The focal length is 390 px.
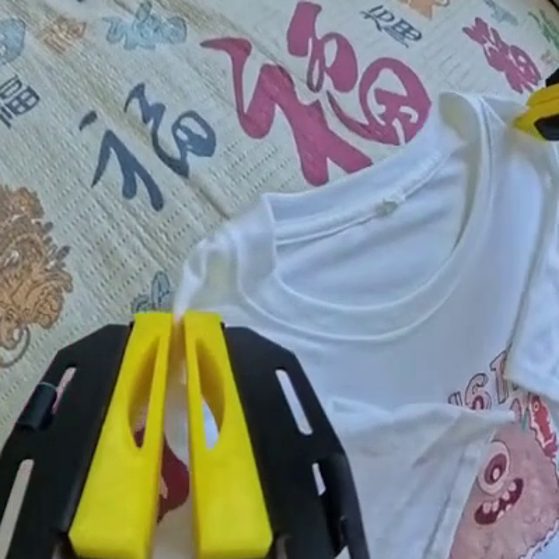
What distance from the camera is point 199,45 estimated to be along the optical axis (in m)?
0.35

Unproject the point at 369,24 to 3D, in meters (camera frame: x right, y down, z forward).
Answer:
(0.121, -0.298, 0.416)

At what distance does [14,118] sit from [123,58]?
121 mm

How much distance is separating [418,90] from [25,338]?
450mm

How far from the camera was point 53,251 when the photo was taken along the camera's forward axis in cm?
27.2

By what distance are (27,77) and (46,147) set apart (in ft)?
0.32

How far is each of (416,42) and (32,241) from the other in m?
0.48

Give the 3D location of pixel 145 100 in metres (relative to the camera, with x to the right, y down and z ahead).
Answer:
(-0.113, -0.163, 0.318)

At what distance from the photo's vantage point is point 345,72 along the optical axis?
14.93 inches

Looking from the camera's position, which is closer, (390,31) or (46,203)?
(46,203)

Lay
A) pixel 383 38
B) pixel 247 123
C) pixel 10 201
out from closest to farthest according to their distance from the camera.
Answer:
pixel 10 201
pixel 247 123
pixel 383 38

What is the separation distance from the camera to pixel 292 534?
0.06m

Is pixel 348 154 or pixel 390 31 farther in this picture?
pixel 390 31

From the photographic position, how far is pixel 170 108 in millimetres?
321

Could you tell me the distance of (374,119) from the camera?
0.37m

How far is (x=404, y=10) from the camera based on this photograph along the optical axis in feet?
1.46

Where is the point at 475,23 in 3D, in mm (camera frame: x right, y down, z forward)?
(309, -368, 486)

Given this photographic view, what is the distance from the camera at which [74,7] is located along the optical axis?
1.114 ft

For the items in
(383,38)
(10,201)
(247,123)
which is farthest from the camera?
(383,38)

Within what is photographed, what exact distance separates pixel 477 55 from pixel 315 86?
272mm

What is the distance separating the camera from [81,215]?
0.930 feet

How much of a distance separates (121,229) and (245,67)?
202mm
